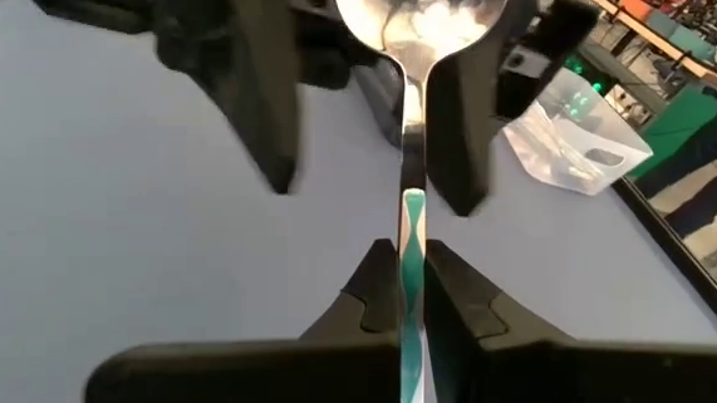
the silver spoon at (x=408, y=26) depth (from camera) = 0.12 meters
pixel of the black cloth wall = no black cloth wall in view
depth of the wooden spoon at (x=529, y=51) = not in view
